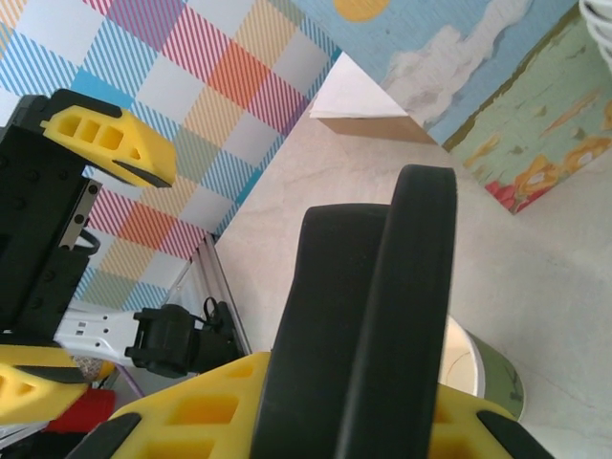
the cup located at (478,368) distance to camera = 208 mm.
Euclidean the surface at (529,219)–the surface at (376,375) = 336 mm.
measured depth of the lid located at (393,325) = 46 mm.
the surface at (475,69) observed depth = 226 mm.
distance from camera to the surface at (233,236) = 723 mm.
